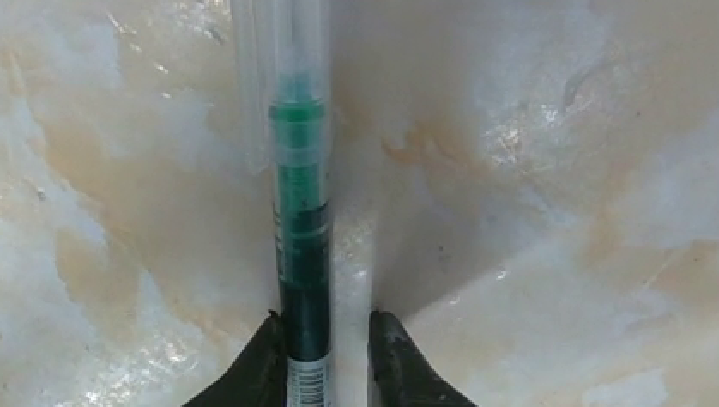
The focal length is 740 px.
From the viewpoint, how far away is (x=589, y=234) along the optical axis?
0.451 ft

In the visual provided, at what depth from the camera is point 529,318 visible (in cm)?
14.9

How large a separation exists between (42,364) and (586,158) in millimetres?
121

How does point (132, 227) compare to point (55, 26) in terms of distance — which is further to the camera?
point (132, 227)

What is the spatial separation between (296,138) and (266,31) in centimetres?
1.8

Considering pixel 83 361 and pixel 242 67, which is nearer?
pixel 242 67

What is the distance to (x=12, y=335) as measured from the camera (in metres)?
0.155

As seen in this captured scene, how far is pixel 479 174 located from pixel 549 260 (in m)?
0.024

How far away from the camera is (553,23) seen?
11.7 cm

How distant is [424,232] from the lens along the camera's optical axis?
0.139 m

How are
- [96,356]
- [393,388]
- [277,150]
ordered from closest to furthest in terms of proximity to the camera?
[393,388], [277,150], [96,356]

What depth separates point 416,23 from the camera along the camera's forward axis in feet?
0.387

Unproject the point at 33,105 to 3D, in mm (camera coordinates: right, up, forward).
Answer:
(-57, 17, 127)

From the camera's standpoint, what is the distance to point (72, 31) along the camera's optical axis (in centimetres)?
12.0

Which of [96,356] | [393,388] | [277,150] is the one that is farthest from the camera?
[96,356]

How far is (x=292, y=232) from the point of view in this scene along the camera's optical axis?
0.133m

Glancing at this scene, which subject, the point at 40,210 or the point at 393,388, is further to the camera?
the point at 40,210

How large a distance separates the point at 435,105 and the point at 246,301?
0.182 ft

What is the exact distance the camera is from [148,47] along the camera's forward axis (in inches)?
4.77

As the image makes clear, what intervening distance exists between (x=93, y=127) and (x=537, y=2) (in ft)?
0.253

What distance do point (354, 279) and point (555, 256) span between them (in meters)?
0.038

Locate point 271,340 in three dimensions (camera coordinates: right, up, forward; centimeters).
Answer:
(-1.5, -2.4, 12.7)

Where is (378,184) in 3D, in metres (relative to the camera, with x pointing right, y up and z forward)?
(0.003, 0.003, 0.134)
